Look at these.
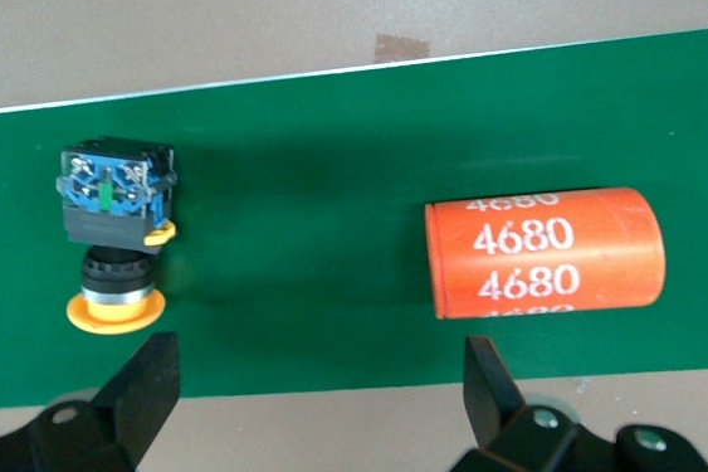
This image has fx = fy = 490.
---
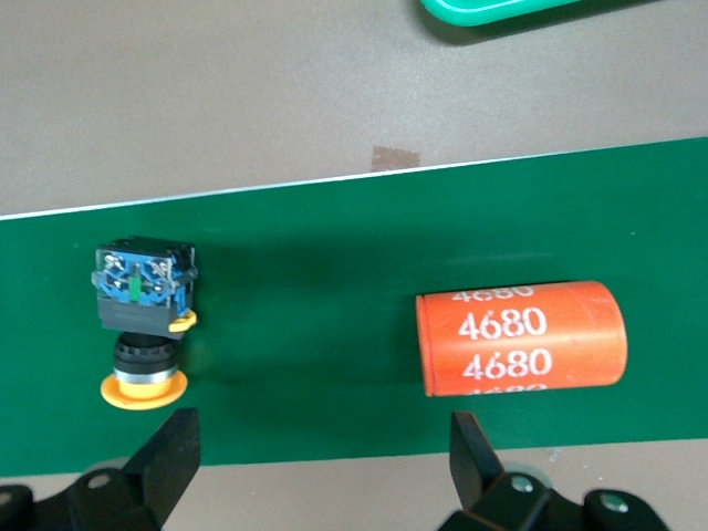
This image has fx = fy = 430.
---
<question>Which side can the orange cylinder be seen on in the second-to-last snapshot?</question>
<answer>right</answer>
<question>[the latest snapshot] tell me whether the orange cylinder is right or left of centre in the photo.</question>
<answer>right</answer>
